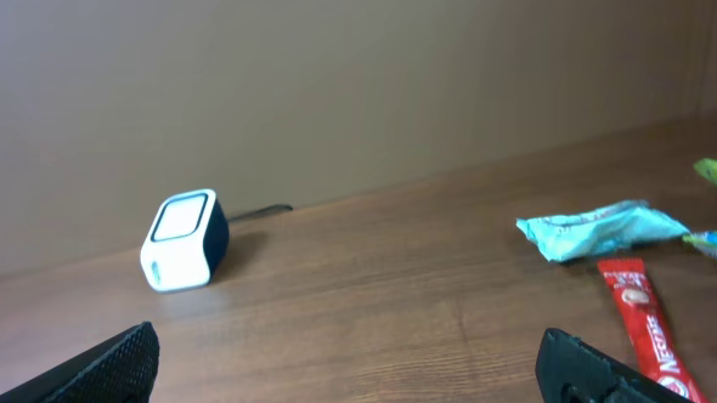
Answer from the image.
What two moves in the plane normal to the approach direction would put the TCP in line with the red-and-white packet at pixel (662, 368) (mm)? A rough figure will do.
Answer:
right by 200, then down by 129
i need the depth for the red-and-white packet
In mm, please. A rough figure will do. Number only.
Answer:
248
